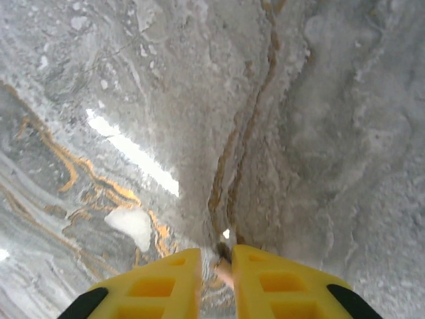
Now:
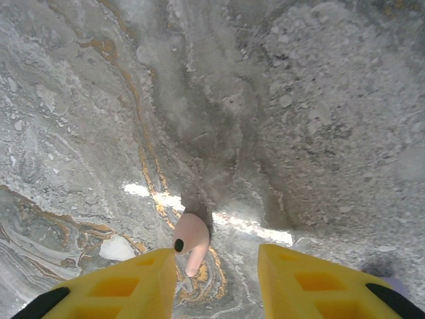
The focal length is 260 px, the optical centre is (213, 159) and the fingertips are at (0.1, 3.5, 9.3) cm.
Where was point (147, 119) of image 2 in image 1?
[266, 106]
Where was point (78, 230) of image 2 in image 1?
[92, 183]
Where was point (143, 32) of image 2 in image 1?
[335, 1]
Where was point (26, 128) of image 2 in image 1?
[87, 32]
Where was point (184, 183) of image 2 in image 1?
[261, 192]
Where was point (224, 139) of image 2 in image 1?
[339, 170]
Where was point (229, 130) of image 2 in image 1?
[351, 164]
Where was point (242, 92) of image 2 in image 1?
[397, 133]
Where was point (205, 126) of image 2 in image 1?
[329, 147]
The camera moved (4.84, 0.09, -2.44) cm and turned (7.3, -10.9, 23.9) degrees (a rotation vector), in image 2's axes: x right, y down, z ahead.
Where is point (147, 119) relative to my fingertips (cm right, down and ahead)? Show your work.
Match in image 1: (266, 106)
Lens distortion: small
With the camera's turn undone = (266, 106) rotated by (-7.3, 10.9, -23.9) degrees = (296, 110)
Disparity in x = 296 − 147 = 149 px
Pixels from centre = 296 − 213 = 83 px
Depth = (focal length × move right − pixels from centre × move ahead) / disparity = (260 × 4.84 − 83 × (-2.44)) / 149 = (1258.4 − (-202.52)) / 149 = 1460.92 / 149 = 9.8 cm
Right of the camera = (x − centre x) × depth / focal length = (147 − 213) × 9.8 / 260 = -2.5 cm
Down from the camera = (y − centre y) × depth / focal length = (119 − 159) × 9.8 / 260 = -1.5 cm
Offset = (right, down, depth) − fingertips = (-2.5, -1.5, 9.8) − (0.1, 3.5, 9.3) = (-2.6, -5.0, 0.5) cm
If I closed now, would that point be between the fingertips? no
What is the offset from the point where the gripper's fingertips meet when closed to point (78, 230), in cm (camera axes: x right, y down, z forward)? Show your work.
Match in image 1: (92, 183)
Lens distortion: small
With the camera's turn undone = (92, 183) rotated by (-7.3, 10.9, -23.9) degrees = (170, 250)
Disparity in x = 170 − 78 = 92 px
Pixels from centre = 170 − 213 = -43 px
Depth = (focal length × move right − pixels from centre × move ahead) / disparity = (260 × 4.84 − (-43) × (-2.44)) / 92 = (1258.4 − 104.92) / 92 = 1153.48 / 92 = 12.5 cm
Right of the camera = (x − centre x) × depth / focal length = (78 − 213) × 12.5 / 260 = -6.5 cm
Down from the camera = (y − centre y) × depth / focal length = (230 − 159) × 12.5 / 260 = 3.4 cm
Offset = (right, down, depth) − fingertips = (-6.5, 3.4, 12.5) − (0.1, 3.5, 9.3) = (-6.6, -0.1, 3.2) cm
If I closed now, would that point be between the fingertips? no
